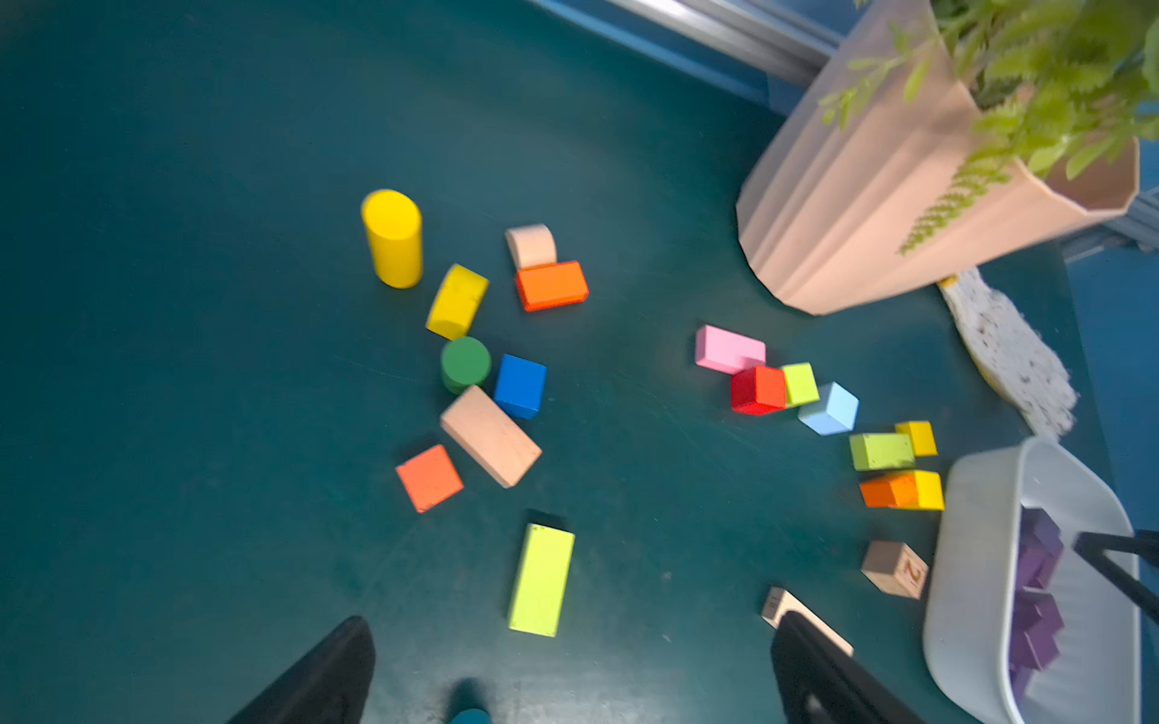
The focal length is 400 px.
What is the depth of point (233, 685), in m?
0.21
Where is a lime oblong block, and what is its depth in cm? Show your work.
Pixel: (541, 580)
Edges: (517, 572), (566, 581)
Size in pixels = √((566 − 517)² + (581 − 572)²) = 50 px
Real size ≈ 3.2 cm
Distance = focal length × real size ÷ size in pixels = 400 × 3.2 ÷ 50 = 25.6 cm
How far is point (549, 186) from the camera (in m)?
0.34
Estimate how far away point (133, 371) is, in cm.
22.8
